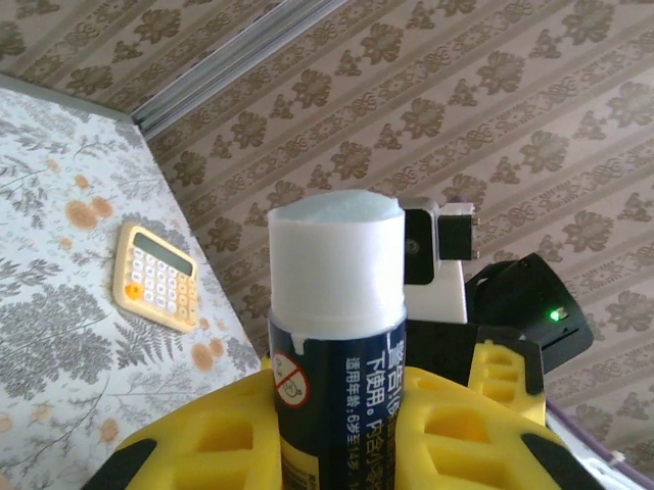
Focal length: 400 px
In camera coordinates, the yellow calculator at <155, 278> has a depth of 50.5cm.
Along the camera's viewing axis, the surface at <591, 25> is 58.8cm out.
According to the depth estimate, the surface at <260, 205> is 72.3cm from the camera.
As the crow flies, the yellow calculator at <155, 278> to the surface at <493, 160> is 53.0cm.
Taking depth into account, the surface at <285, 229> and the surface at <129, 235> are 50.7cm apart.
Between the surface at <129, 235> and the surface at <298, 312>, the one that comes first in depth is the surface at <298, 312>.
